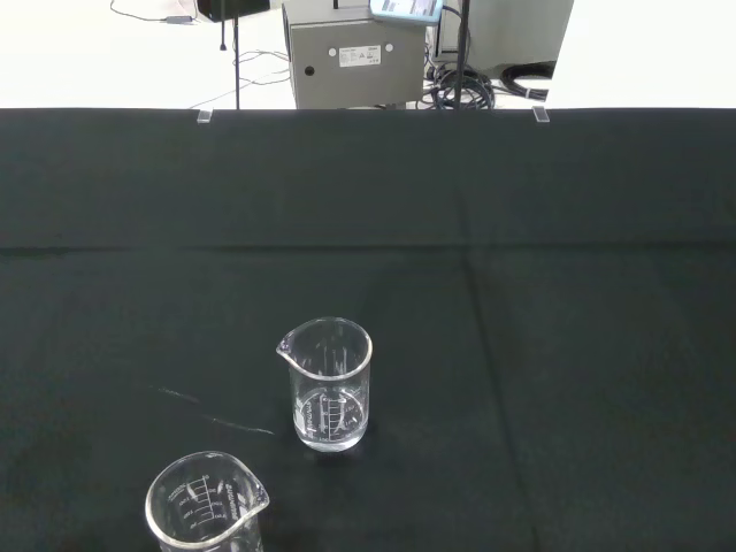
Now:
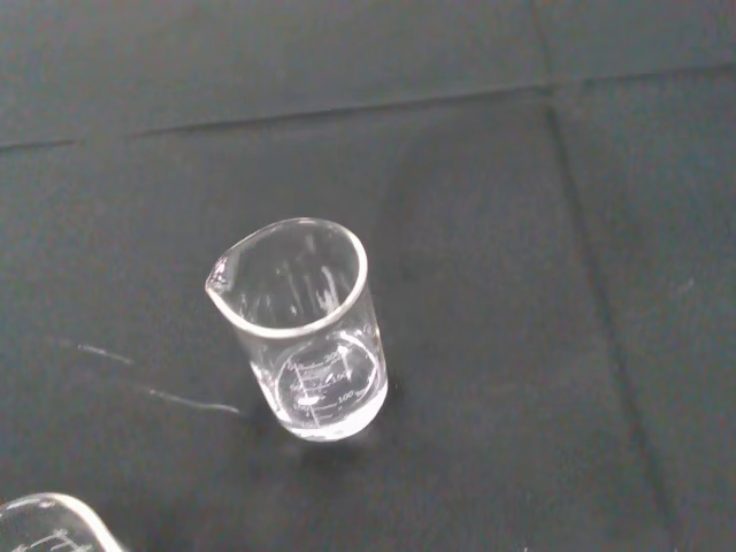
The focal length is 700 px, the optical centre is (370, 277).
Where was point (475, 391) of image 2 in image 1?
[420, 428]
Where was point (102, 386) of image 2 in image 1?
[181, 414]
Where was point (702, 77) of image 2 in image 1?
[560, 250]
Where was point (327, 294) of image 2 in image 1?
[341, 364]
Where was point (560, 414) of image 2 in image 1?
[469, 443]
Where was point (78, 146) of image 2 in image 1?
[142, 253]
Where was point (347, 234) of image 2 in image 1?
[361, 327]
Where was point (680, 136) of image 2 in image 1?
[545, 286]
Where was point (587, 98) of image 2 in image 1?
[490, 256]
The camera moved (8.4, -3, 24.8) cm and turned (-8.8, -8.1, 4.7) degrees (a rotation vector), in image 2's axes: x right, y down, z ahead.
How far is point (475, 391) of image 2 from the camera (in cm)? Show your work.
Same point in image 1: (420, 428)
Lens distortion: small
Without the rotation = (420, 428) rotated by (8.8, 8.1, -4.7) degrees = (527, 312)
Shift in y = 312 − 391 = -79 px
Pixels from centre = 312 − 277 = 35 px
Depth = (focal length × move down − pixels from centre × move ahead) ÷ shift = (700 × (-3) − 35 × 24.8) ÷ (-79) = (-2100 − 868) ÷ (-79) = -2968 ÷ (-79) = 37.6 cm
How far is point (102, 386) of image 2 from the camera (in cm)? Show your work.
Same point in image 1: (181, 414)
Lens distortion: small
Without the rotation = (181, 414) rotated by (8.8, 8.1, -4.7) degrees = (293, 313)
Shift in x = 293 − 102 = 191 px
Pixels from centre = 293 − 370 = -77 px
Depth = (focal length × move right − pixels from centre × move ahead) ÷ shift = (700 × 8.4 − (-77) × 24.8) ÷ 191 = (5880 − (-1909.6)) ÷ 191 = 7789.6 ÷ 191 = 40.8 cm
